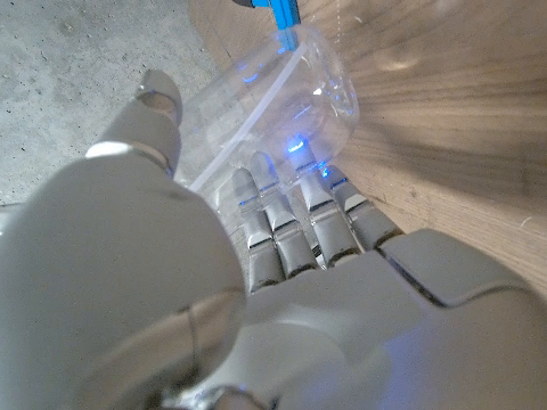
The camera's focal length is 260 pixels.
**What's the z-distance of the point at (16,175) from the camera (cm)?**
72.9 cm

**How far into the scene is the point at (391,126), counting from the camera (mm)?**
187 mm

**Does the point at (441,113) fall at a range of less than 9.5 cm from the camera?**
no

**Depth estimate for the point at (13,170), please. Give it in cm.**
72.4 cm

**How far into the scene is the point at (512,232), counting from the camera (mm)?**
138 mm

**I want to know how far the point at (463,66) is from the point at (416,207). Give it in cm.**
13.2 cm

